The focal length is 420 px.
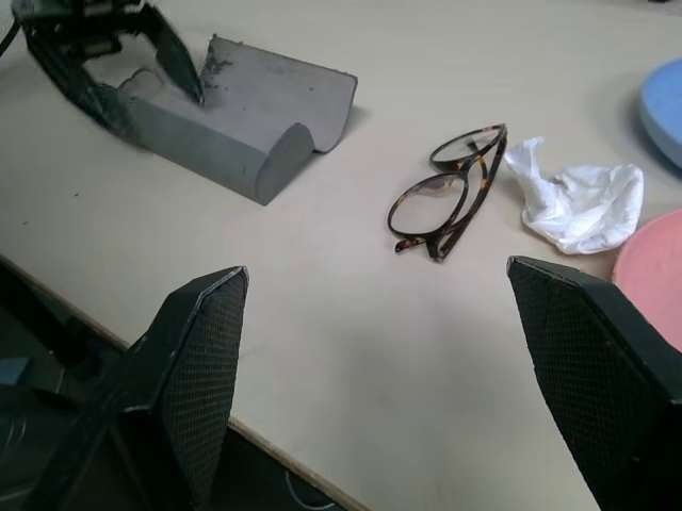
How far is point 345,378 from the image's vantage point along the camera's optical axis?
0.191m

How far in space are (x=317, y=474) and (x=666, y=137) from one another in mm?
307

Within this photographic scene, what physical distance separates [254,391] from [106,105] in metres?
0.220

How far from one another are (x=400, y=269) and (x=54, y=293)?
18.9 cm

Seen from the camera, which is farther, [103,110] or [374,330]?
[103,110]

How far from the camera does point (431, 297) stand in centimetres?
21.9

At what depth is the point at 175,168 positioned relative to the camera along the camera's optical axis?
29.0 cm

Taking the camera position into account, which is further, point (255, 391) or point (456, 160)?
point (456, 160)

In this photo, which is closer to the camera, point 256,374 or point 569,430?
point 569,430

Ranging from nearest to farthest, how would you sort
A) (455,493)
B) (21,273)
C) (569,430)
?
1. (569,430)
2. (455,493)
3. (21,273)

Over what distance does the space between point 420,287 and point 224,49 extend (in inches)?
10.24

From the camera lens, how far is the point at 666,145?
283mm

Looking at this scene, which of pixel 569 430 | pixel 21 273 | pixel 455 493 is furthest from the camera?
pixel 21 273

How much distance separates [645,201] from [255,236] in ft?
0.816

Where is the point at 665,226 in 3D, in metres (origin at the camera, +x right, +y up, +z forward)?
(0.176, 0.015, 0.224)

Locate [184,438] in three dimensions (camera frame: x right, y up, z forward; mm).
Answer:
(-23, -28, 62)

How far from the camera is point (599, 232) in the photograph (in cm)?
22.3

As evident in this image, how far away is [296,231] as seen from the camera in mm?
252

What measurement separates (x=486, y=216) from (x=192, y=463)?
233 millimetres

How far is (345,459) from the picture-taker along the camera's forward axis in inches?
6.68

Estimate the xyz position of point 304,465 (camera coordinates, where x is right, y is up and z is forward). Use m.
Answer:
(-0.014, -0.087, 0.170)

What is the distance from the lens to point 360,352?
0.199m

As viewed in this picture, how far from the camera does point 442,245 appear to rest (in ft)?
0.788
